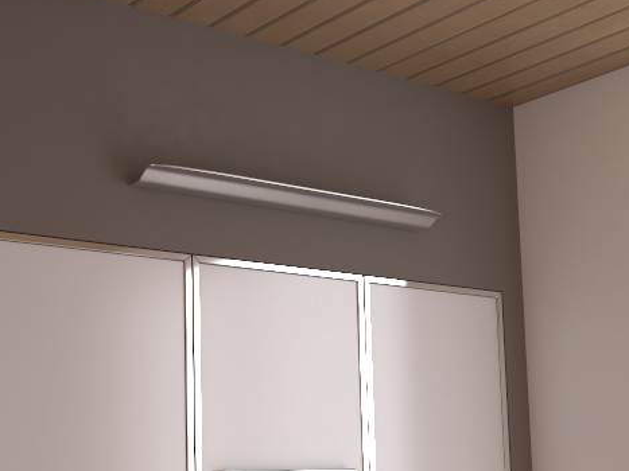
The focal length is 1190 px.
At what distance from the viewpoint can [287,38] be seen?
3479 millimetres

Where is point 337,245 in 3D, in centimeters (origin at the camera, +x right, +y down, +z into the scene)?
(7, 3, 352)

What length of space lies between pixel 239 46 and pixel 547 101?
1.15 metres

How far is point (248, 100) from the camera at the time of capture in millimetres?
3419

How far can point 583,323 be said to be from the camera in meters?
3.77

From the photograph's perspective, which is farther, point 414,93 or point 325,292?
point 414,93

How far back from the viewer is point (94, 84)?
312cm

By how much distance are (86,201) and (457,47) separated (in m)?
1.23

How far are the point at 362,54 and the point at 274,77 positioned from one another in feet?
0.98

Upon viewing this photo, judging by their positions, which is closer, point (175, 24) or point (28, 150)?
point (28, 150)

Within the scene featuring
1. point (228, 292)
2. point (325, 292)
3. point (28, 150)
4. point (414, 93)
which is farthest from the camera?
point (414, 93)

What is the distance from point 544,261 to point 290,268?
3.24 ft

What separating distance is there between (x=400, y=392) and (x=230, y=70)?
1.07 m

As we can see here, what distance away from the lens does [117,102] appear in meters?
3.15

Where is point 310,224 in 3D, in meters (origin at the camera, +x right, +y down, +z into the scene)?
(-0.01, -0.03, 3.47)

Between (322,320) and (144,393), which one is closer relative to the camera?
(144,393)

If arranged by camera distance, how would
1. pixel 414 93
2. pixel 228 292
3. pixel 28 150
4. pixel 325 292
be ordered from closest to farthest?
pixel 28 150 → pixel 228 292 → pixel 325 292 → pixel 414 93

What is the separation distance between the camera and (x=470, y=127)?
398 centimetres

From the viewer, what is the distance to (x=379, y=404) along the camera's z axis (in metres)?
3.52

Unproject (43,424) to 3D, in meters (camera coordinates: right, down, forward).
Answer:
(-0.65, 0.45, 2.86)

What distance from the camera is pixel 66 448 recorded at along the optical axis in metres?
2.88

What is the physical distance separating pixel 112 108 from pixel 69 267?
17.5 inches

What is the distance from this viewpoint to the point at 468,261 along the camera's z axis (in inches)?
152
